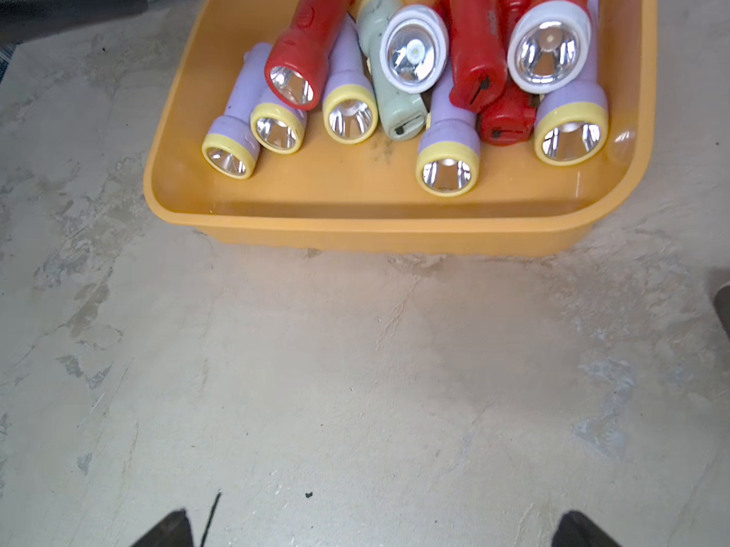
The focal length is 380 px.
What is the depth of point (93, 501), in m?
0.325
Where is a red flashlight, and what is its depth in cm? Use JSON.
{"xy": [298, 64], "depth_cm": 28.7}
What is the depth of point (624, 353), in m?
0.242
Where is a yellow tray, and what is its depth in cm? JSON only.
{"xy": [335, 196], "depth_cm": 33.2}
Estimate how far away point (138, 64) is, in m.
0.479
